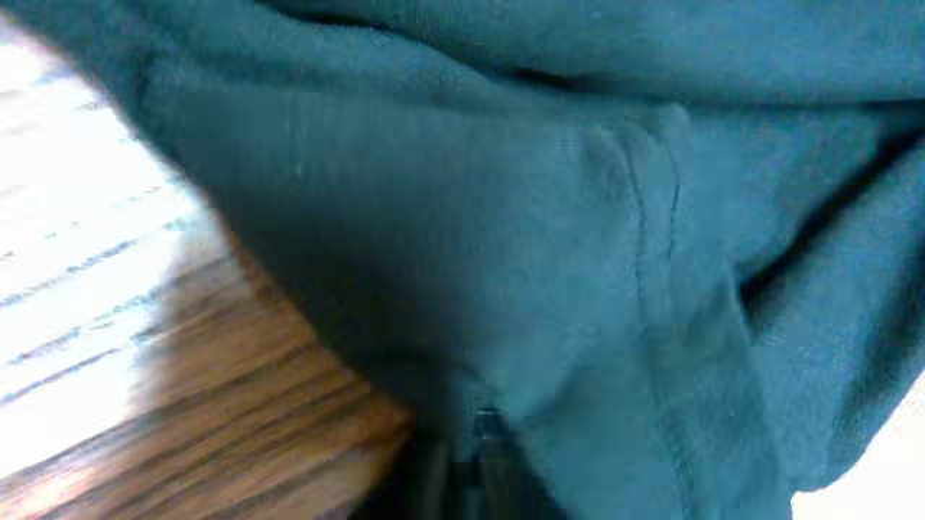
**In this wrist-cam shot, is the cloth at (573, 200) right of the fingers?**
Yes

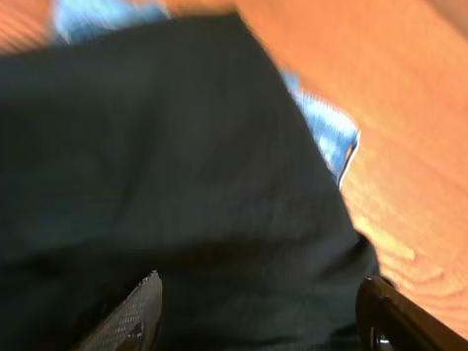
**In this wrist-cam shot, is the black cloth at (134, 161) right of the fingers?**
No

